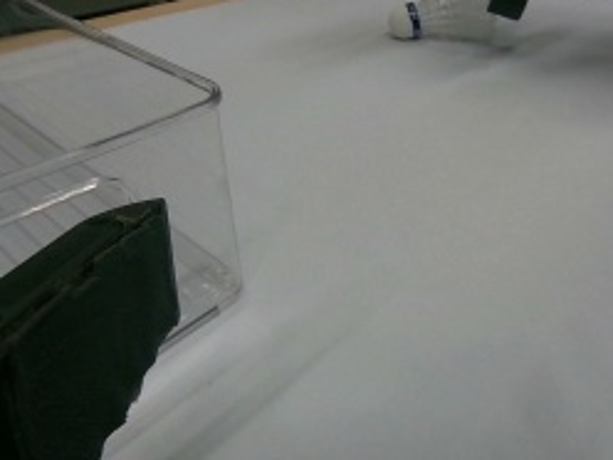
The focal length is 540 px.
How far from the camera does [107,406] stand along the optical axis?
0.075 meters

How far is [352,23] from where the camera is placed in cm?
44.7

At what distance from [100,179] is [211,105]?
34 mm

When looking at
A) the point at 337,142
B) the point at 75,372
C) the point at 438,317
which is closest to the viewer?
the point at 75,372

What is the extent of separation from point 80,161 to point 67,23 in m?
0.101

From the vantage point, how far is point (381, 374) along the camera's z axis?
0.171 m

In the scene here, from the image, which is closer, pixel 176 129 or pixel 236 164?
pixel 176 129

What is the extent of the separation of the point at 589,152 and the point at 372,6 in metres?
0.285

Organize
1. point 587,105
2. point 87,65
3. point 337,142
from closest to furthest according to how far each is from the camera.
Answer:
point 87,65
point 337,142
point 587,105

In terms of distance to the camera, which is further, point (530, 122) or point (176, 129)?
point (530, 122)

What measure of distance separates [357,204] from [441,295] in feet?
0.213

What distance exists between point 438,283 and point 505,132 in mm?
133

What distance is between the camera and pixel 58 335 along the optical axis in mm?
65

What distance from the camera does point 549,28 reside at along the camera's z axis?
435 mm

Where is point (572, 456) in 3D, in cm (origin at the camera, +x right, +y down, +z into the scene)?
(7.5, 6.5, 14.5)

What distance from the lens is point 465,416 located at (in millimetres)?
158

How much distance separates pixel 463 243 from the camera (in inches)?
8.58

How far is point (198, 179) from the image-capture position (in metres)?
0.161

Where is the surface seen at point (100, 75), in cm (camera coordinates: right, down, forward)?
(-7.4, -5.7, 20.6)

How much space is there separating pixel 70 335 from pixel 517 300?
16.4 cm

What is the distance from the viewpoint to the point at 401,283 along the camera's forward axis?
0.664 ft

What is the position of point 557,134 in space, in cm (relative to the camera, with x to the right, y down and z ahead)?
(14.3, -5.4, 28.8)

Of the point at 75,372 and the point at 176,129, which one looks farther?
the point at 176,129
